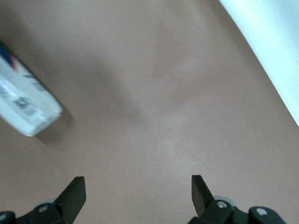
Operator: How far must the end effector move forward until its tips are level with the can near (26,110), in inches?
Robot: 4.9 in.
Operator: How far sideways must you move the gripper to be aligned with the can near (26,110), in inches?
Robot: Left by 7.2 in.
